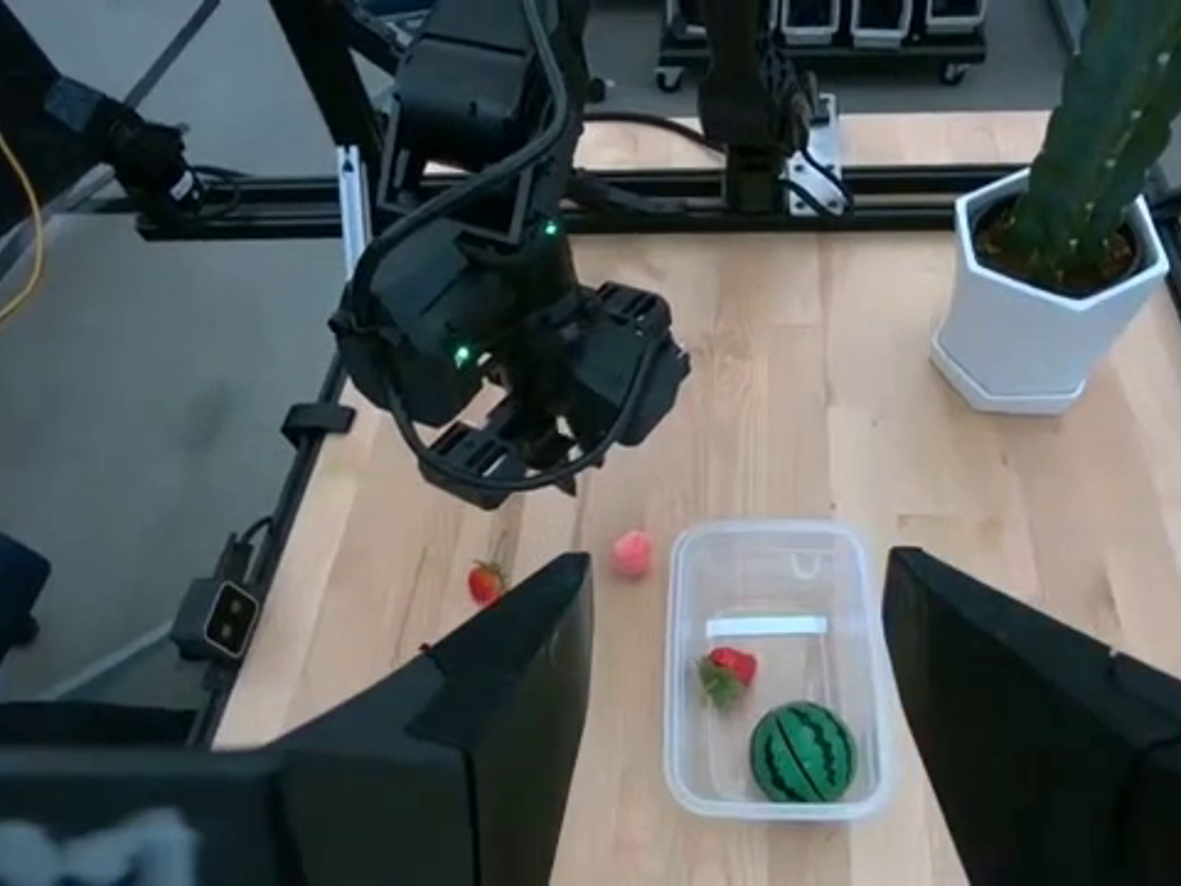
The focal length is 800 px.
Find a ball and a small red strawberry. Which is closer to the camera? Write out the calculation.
Ball: pixel (800, 739), depth ~ 45.7 cm
Small red strawberry: pixel (724, 665), depth ~ 50.9 cm
Comparison: 45.7 < 50.9
Closer: ball
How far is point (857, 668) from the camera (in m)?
0.527
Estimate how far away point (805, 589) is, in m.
0.544
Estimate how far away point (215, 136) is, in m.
2.396
